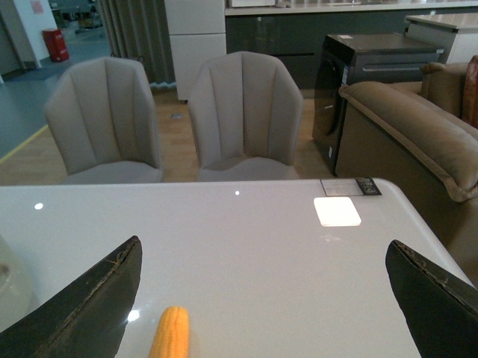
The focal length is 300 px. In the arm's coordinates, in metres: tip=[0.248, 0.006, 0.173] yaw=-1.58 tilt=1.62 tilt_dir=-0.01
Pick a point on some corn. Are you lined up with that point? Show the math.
Corn: pixel (172, 337)
Where the gripper would land if lowered straight down: below the picture
Error right in the picture ≈ -0.100 m
Error up in the picture ≈ 0.161 m
Picture right, in the arm's axes = (cos(yaw), sin(yaw)) = (cos(-1.58), sin(-1.58)) = (-0.009, -1.000)
Picture up, in the arm's axes = (-sin(yaw), cos(yaw)) = (1.000, -0.009)
Move = error right × picture right + error up × picture up = -0.100 × (-0.009, -1.000) + 0.161 × (1.000, -0.009) = (0.162, 0.099) m
Goal = tip + move = (0.248, 0.006) + (0.162, 0.099) = (0.410, 0.105) m
Distance to move = √(0.162² + 0.099²) = 0.190 m
Lined up (within 0.02 m)? 0.190 ≥ 0.02, so no
